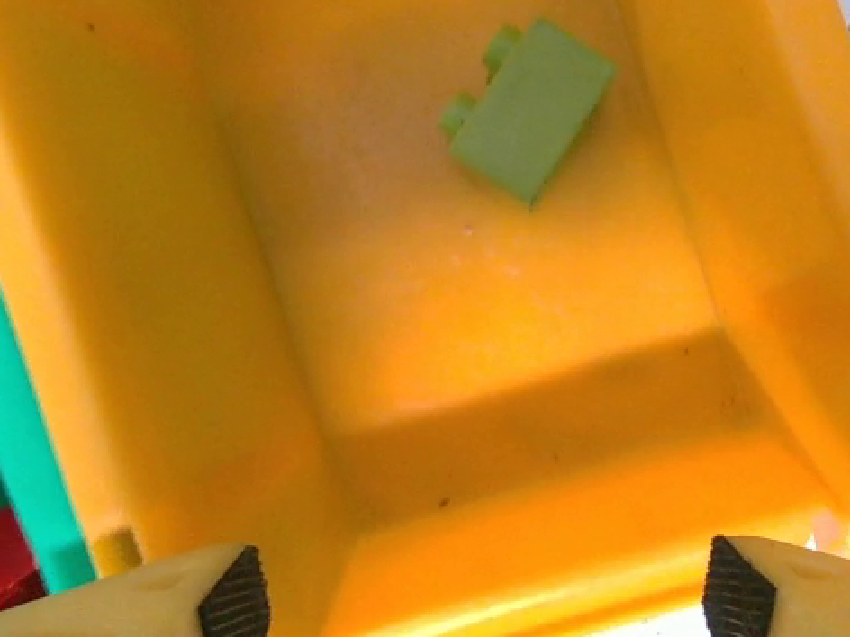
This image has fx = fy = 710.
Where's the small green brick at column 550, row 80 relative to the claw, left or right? Confirmed: right.
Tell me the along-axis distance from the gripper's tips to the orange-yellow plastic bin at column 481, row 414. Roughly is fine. 0.07 m from the fingertips.
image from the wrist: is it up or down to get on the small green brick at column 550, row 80 Up from the camera's view.
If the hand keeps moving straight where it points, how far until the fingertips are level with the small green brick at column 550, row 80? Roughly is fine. The small green brick at column 550, row 80: 0.08 m.
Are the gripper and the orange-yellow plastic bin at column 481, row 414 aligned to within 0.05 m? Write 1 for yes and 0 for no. 1
